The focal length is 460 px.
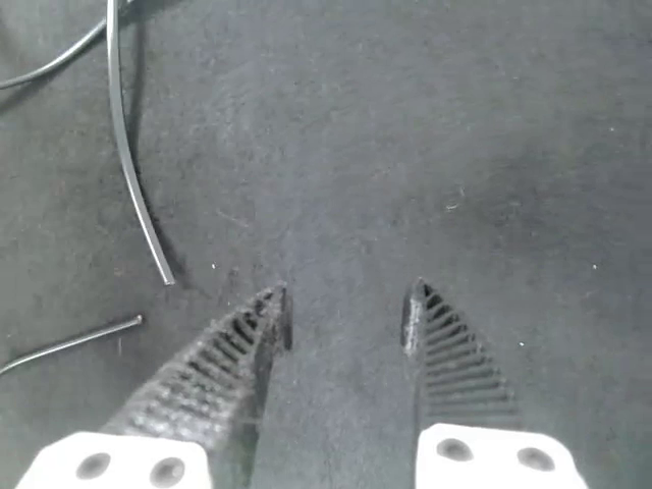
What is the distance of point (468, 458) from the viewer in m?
0.07

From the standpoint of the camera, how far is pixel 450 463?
73 mm

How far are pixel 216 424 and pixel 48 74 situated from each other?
0.637 feet

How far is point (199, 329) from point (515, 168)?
0.15m

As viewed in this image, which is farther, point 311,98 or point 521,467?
point 311,98

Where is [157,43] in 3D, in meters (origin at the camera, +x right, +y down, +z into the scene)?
(-0.071, -0.084, 0.202)

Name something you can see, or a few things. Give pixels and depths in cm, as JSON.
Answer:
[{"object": "thin lead", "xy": [127, 153], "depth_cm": 20.5}, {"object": "black counter", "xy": [458, 122], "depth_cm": 18.8}]

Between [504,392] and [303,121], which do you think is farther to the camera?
[303,121]

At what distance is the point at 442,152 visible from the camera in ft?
0.62

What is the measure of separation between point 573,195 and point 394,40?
9.4cm

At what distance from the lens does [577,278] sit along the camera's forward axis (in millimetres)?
184

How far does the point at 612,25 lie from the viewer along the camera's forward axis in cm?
17.9

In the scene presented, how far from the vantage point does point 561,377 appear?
0.18 metres

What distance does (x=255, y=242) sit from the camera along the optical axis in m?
0.20

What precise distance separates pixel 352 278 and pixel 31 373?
0.15 meters

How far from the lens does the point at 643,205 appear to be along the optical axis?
0.18 metres

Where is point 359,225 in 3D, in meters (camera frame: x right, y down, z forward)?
(0.016, -0.005, 0.194)

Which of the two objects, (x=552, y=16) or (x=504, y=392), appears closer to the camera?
(x=504, y=392)
